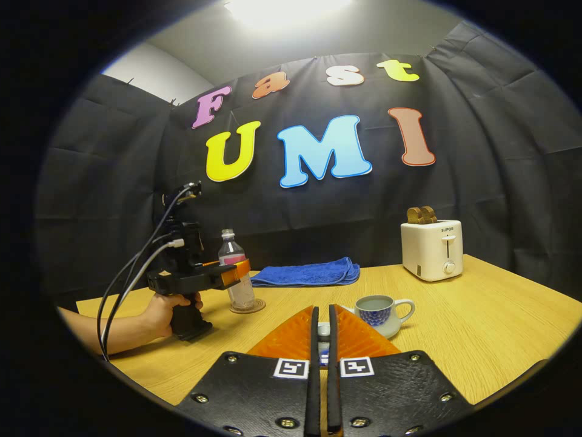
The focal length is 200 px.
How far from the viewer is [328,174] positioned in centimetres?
67.4

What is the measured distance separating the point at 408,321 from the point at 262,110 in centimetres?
101.9

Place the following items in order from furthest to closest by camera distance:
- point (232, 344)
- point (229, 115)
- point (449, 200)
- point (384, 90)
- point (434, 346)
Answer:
point (229, 115), point (384, 90), point (449, 200), point (232, 344), point (434, 346)

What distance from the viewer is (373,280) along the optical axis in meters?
0.48

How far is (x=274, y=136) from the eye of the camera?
2.474 feet

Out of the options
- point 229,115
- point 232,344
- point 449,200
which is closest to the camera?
point 232,344

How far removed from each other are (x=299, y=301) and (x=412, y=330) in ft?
0.89

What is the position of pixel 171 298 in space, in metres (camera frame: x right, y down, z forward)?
(-0.184, 0.130, 0.225)

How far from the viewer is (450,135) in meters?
0.53

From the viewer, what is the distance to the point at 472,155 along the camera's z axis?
46.4 cm

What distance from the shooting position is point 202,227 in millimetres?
821

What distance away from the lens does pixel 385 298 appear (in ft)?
0.80

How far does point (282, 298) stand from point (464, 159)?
33.34 inches

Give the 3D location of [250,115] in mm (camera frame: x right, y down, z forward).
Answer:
(-219, -562, 812)

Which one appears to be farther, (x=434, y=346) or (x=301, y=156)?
(x=301, y=156)

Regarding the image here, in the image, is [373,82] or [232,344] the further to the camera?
[373,82]

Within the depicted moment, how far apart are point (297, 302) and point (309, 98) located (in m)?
0.91

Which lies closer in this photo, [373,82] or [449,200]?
[449,200]

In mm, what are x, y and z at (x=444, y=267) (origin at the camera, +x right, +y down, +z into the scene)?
(354, 133, 337)

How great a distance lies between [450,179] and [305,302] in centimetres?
70.4

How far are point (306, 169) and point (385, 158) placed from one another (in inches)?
11.81

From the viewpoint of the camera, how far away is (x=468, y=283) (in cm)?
28.2

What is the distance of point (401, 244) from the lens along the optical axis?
0.59 meters
